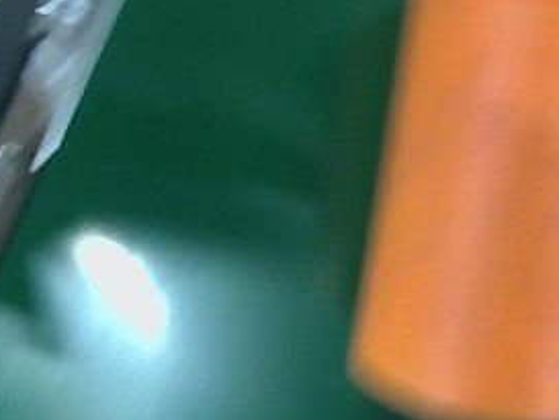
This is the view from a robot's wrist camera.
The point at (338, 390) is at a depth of 0.199 meters.
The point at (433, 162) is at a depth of 0.183 meters.
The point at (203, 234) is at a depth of 0.189 meters.
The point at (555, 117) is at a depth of 0.176 meters.
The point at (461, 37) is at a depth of 0.177 meters.
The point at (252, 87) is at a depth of 0.184 meters.
